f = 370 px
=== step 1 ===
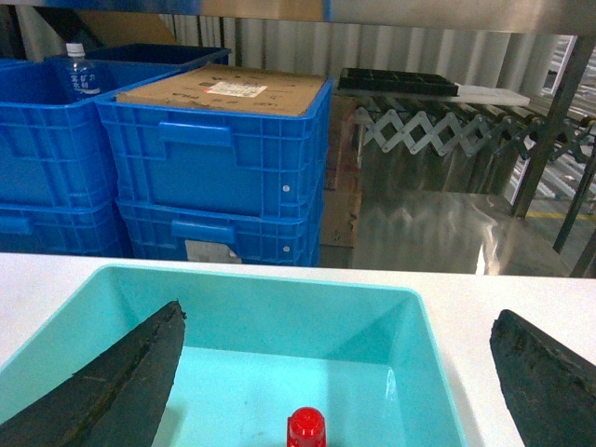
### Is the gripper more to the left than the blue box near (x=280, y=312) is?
nope

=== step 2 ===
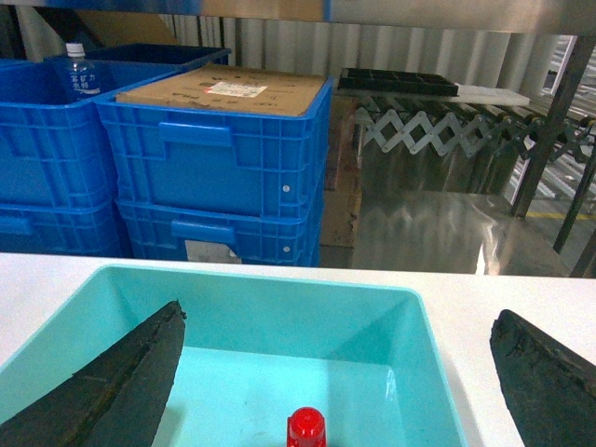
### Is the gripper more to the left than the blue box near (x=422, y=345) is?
yep

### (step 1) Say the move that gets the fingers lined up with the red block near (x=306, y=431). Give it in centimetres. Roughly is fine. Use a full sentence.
Pointing the fingers straight at the red block near (x=306, y=431) calls for a shift of 1 centimeter left and 17 centimeters down.

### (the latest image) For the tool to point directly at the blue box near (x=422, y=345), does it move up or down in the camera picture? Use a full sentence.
To point straight at the blue box near (x=422, y=345), the robot's hand shifts in its camera picture down.

